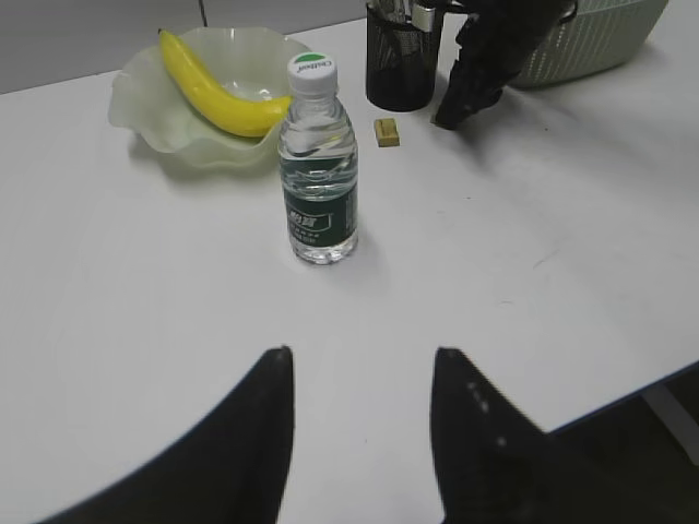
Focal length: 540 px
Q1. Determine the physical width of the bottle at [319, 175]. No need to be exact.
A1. 6cm

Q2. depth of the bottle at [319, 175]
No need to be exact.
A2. 37cm

